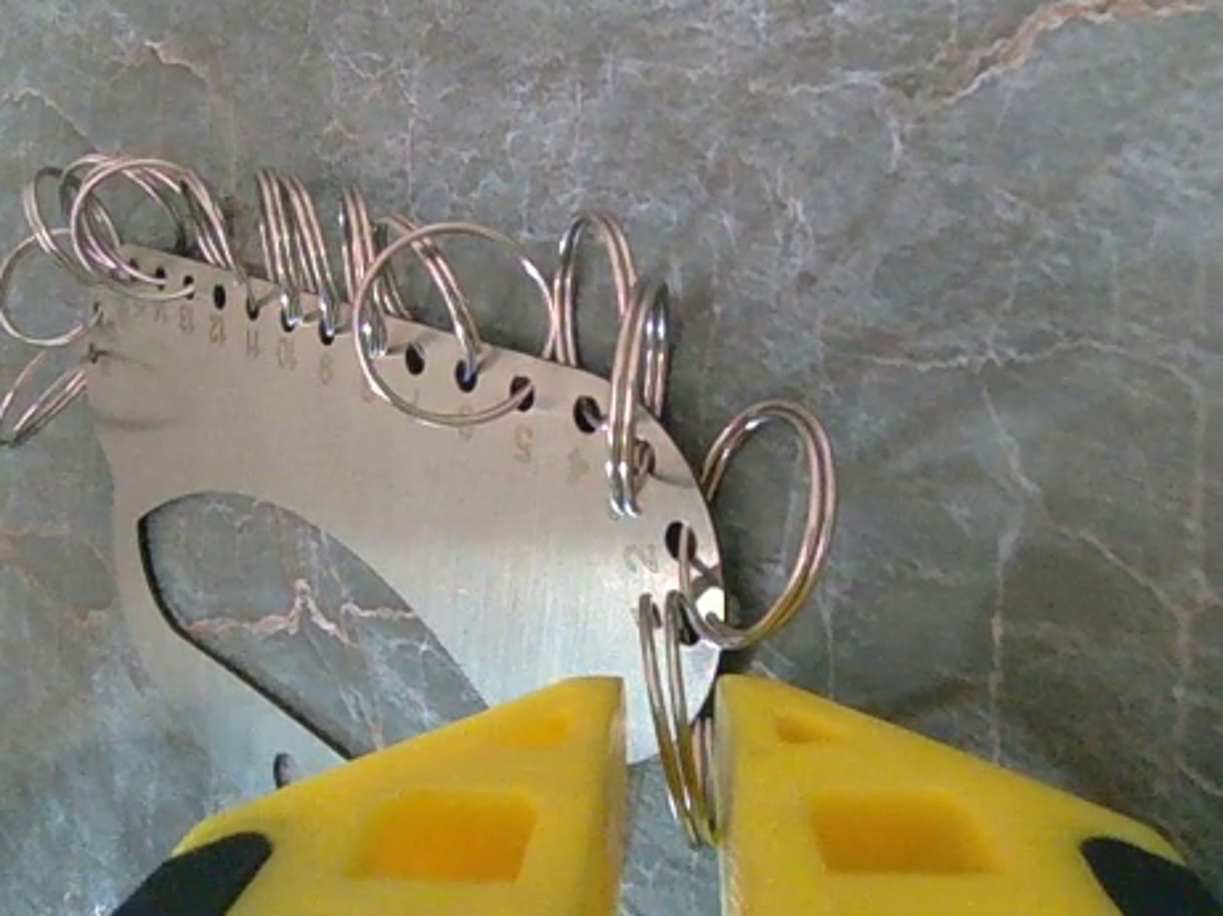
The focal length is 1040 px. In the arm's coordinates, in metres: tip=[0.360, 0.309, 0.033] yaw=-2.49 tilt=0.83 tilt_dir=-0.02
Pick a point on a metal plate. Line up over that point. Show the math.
Metal plate: pixel (492, 529)
Going straight down, the gripper lands at: (755, 690)
Offset right in the picture ≈ -0.036 m
Offset up in the picture ≈ 0.012 m
Picture right, in the arm's axes = (cos(yaw), sin(yaw)) = (cos(-2.49), sin(-2.49)) = (-0.795, -0.606)
Picture up, in the arm's axes = (-sin(yaw), cos(yaw)) = (0.606, -0.795)
Move = offset right · picture right + offset up · picture up = -0.036 · (-0.795, -0.606) + 0.012 · (0.606, -0.795) = (0.036, 0.012) m
New position = tip + move = (0.360, 0.309) + (0.036, 0.012) = (0.396, 0.321) m
Length of the move = √(0.036² + 0.012²) = 0.038 m
Already lined up (within 0.02 m)? 0.038 ≥ 0.02, so no
